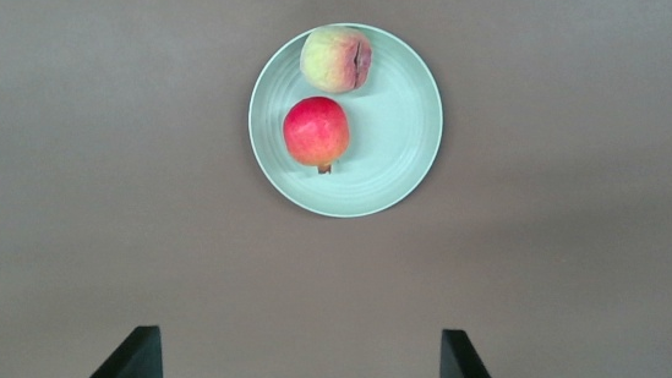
<question>Give the straight-line distance between the yellowish fruit near (x=337, y=59) and the tool tip. (in cm)</question>
<answer>About 36.8 centimetres.</answer>
<question>How far is the pale green plate near (x=402, y=116) displaced vertically from the end effector's aim, in the end effector frame in cm?</question>
<answer>Up: 7.2 centimetres.</answer>
<question>How far does the arm still need to advance before the fingertips are even with the red fruit near (x=316, y=132) in cm?</question>
<answer>About 34.2 centimetres.</answer>
<question>In the photo, does the pale green plate near (x=402, y=116) appear to the left of the hand? (yes/no)</question>
<answer>No.</answer>
<question>Hey, is the hand aimed at the red fruit near (x=316, y=132) to within about 3 centimetres? (yes/no)</question>
<answer>No.</answer>
<question>how much further forward from the gripper tips to the pale green plate near (x=402, y=116)
(in cm)</question>
<answer>About 41.6 centimetres.</answer>
